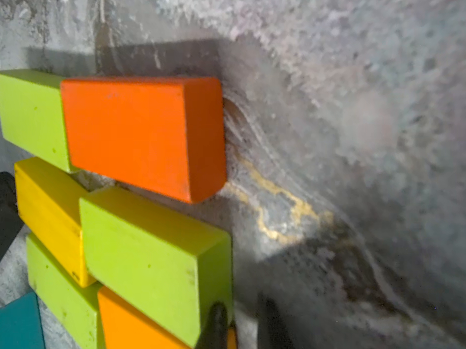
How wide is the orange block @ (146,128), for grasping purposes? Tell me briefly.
2.7 cm
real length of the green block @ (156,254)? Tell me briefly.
Somewhere around 6.0 cm.
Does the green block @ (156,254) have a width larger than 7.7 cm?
No.
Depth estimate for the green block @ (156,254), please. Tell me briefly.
9.5 cm or so.
